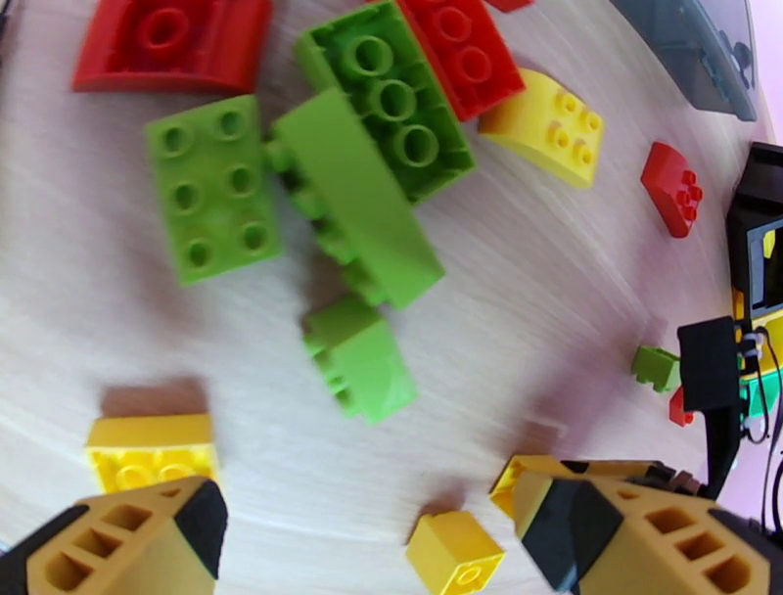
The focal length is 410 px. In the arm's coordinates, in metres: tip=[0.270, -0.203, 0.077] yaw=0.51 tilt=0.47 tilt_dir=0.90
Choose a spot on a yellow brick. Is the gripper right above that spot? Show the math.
Yellow brick: at (134, 453)
Spot straight below the gripper: (318, 384)
Gap right in the image ≈ -0.072 m
Gap up in the image ≈ -0.008 m
Image right, in the arm's axes = (cos(yaw), sin(yaw)) = (cos(0.51), sin(0.51)) = (0.873, 0.488)
Image up, in the arm's axes = (-sin(yaw), cos(yaw)) = (-0.488, 0.873)
Move = gap right × image right + gap up × image up = -0.072 × (0.873, 0.488) + (-0.008) × (-0.488, 0.873) = (-0.059, -0.042) m
Goal = tip + move = (0.270, -0.203) + (-0.059, -0.042) = (0.211, -0.245) m
Length of the move = √((-0.059)² + (-0.042)²) = 0.072 m
Lined up (within 0.02 m)? 0.072 ≥ 0.02, so no
